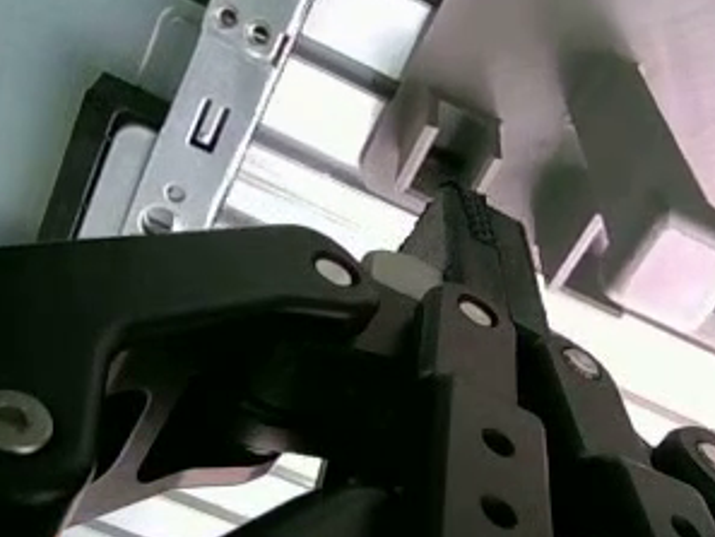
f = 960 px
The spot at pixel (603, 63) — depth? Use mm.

352

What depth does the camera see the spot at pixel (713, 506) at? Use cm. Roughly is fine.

11

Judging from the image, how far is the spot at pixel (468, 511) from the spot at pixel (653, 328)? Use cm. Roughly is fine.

35

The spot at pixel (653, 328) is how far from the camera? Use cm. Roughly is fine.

41

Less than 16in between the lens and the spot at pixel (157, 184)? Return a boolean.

True

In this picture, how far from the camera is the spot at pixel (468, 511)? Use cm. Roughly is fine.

8

